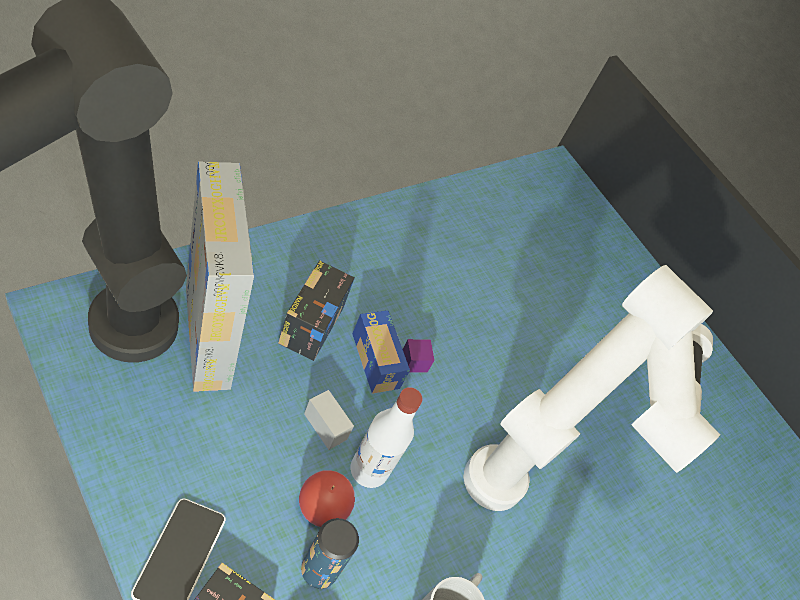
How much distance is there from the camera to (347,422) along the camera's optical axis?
1.223 meters

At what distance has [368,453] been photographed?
1155 millimetres

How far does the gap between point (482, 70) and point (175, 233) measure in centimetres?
131.2

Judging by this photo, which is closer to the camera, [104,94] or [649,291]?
[104,94]

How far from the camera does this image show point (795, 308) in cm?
142.9

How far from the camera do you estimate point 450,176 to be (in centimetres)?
164.7

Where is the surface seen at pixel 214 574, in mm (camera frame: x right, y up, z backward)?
(-238, -352, -1058)

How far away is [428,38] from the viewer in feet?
9.590

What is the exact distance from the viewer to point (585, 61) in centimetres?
309.7

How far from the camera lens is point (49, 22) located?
814 millimetres

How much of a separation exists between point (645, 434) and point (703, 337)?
0.176 meters

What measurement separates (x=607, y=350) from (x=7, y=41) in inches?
82.74

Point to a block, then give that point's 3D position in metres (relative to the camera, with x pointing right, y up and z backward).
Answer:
[328, 419], at (-0.106, -0.177, -1.218)

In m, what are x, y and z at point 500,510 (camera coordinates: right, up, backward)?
(0.153, -0.321, -1.255)

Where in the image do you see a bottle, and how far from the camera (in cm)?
(386,440), 111.0 cm

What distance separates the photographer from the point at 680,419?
3.386ft

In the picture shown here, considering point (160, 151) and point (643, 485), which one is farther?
point (160, 151)

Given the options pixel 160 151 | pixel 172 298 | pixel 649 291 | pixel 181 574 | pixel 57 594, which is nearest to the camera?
pixel 649 291

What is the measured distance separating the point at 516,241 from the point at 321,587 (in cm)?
76.8
